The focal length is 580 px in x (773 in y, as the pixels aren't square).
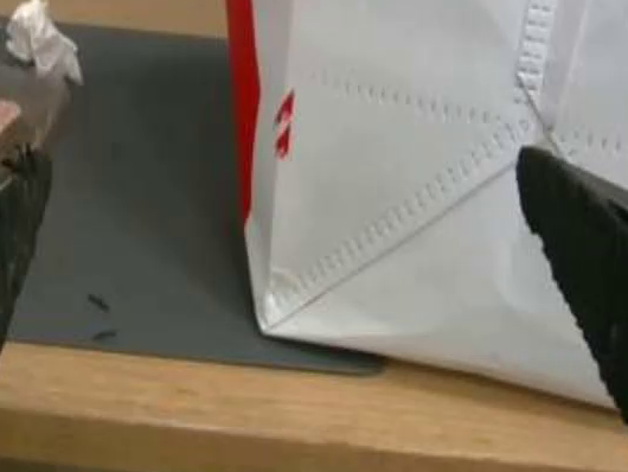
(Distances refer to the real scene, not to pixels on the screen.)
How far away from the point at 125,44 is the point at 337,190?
38.2cm

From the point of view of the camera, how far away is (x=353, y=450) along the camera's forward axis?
0.245 metres

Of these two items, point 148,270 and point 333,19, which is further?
point 148,270

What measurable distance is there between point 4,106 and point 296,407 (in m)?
0.295

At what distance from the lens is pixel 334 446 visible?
244 mm

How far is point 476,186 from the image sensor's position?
0.785ft

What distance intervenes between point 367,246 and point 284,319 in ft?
0.159

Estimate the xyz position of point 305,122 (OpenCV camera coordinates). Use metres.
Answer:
(-0.004, -0.037, 0.246)

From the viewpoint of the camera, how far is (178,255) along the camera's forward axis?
1.042ft

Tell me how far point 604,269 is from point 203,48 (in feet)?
1.718

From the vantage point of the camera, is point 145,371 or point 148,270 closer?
point 145,371

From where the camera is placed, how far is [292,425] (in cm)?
24.5

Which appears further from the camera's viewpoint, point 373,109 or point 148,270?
point 148,270

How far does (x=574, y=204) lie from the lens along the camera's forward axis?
111mm

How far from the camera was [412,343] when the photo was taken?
26.5 cm

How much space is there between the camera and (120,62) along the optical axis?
513mm

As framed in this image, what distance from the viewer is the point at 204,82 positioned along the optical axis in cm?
50.8

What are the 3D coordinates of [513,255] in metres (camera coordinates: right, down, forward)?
(0.080, 0.005, 0.245)

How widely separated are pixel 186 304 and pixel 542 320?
0.161 metres

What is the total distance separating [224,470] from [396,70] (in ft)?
0.466

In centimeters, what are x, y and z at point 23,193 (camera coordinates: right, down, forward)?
(-5.8, -0.6, 10.8)
